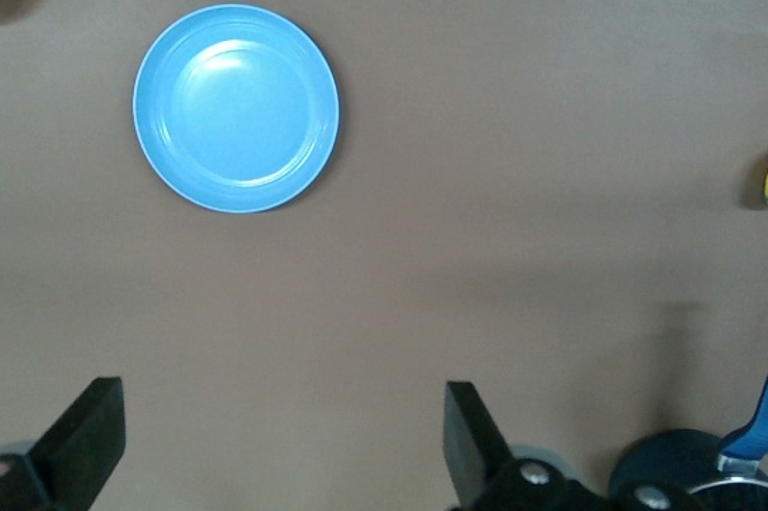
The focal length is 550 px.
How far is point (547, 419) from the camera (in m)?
0.594
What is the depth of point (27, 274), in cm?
59.2
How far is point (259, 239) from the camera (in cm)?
57.0
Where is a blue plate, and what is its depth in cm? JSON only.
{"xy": [236, 109], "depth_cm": 53.9}
